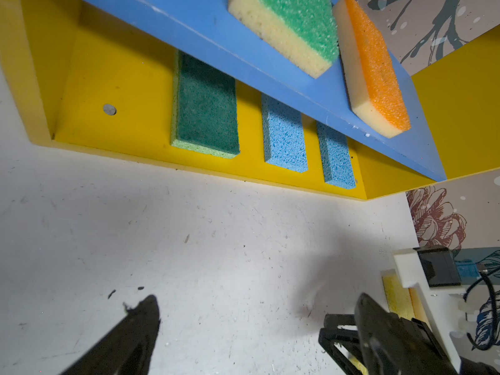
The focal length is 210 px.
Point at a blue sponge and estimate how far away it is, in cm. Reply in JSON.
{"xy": [281, 119], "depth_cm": 31.1}
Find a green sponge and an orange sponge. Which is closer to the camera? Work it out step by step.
Green sponge: pixel (204, 107), depth: about 22.2 cm
Orange sponge: pixel (371, 80), depth: about 16.5 cm
Depths: 16.5 < 22.2
Answer: orange sponge
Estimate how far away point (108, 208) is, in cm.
17.3
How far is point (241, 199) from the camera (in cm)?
25.9
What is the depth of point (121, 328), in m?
0.073
